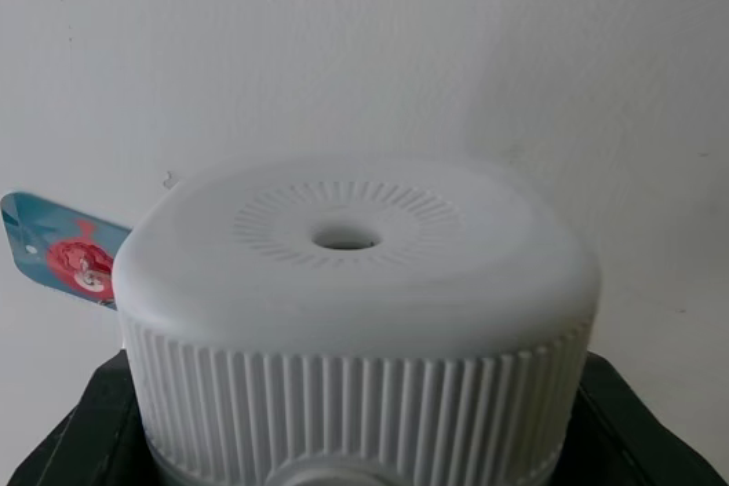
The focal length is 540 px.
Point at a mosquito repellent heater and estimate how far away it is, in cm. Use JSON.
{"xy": [354, 332], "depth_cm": 5.4}
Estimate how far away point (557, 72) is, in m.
0.154
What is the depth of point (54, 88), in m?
0.197
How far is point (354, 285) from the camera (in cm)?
5.7
